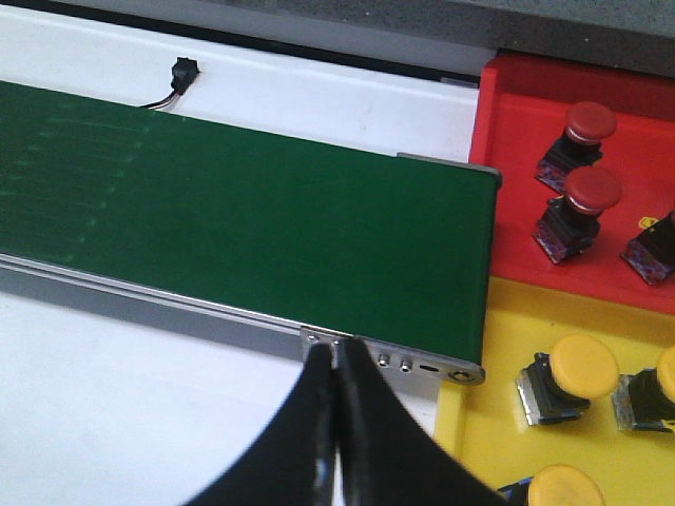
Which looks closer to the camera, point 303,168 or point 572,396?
point 572,396

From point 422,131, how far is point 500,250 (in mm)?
147

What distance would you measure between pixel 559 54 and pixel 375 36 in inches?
6.79

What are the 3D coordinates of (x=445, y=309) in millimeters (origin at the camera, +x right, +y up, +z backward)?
(70, -43, -324)

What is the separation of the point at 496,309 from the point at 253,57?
14.34 inches

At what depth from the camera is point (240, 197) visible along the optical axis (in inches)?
14.53

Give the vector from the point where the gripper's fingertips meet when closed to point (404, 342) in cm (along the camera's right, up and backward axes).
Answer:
(3.9, -2.9, -19.6)

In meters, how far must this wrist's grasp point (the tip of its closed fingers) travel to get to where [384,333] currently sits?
0.202

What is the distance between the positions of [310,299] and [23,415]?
217 millimetres

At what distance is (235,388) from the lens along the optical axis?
0.368 meters

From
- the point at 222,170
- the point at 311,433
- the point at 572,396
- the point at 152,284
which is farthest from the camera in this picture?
the point at 222,170

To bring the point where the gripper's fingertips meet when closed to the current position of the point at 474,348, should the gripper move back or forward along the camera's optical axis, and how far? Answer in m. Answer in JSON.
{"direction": "forward", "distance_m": 0.193}

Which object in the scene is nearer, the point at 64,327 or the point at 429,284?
the point at 429,284

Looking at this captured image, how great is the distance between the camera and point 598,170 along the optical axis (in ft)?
1.218

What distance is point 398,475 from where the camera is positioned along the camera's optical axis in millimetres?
66

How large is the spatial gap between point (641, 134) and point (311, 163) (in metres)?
0.329

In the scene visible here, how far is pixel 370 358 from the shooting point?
0.333 ft

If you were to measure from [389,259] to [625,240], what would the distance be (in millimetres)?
220

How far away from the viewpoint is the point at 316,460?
7.1 centimetres

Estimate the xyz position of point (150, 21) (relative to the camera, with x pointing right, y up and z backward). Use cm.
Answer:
(-20.7, 24.7, -58.9)

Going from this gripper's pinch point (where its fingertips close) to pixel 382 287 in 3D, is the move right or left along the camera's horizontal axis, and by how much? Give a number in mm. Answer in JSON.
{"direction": "right", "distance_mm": 28}

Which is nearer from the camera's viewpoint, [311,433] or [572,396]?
[311,433]

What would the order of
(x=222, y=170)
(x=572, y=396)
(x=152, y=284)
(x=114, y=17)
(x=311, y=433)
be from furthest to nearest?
1. (x=114, y=17)
2. (x=222, y=170)
3. (x=152, y=284)
4. (x=572, y=396)
5. (x=311, y=433)

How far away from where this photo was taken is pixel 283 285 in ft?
1.090

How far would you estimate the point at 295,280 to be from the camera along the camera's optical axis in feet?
1.095

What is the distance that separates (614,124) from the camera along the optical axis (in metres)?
0.398

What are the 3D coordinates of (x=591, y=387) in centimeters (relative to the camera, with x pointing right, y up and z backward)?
(14.2, -8.1, -28.9)
